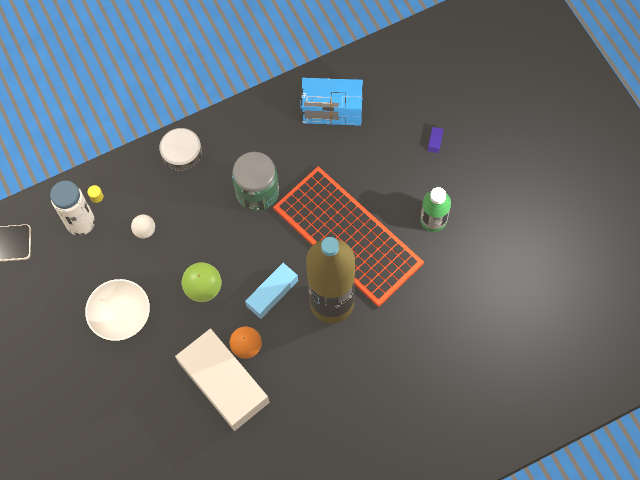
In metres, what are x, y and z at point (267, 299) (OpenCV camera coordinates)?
(-0.103, 0.116, 2.225)

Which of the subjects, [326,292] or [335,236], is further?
[335,236]

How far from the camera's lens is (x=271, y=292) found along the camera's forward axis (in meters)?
2.230

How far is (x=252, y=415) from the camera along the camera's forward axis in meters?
2.167

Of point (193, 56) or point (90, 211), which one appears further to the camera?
point (193, 56)

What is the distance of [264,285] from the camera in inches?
88.03

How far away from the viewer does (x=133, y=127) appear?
316.7 centimetres

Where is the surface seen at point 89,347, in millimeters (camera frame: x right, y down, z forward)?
(-452, 211, 2232)

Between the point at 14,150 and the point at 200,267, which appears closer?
the point at 200,267

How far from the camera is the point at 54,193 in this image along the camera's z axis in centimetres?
219.1

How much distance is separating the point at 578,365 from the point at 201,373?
0.725 meters

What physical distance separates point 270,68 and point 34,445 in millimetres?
1437

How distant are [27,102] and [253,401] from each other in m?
1.451

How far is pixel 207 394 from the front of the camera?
7.028ft

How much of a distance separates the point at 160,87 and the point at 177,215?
0.972m

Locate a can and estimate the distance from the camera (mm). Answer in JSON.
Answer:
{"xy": [180, 149], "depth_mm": 2349}

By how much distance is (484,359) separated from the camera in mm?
2206

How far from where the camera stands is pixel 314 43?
3.255m

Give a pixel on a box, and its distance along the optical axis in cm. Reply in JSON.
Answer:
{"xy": [331, 101], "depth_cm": 233.8}
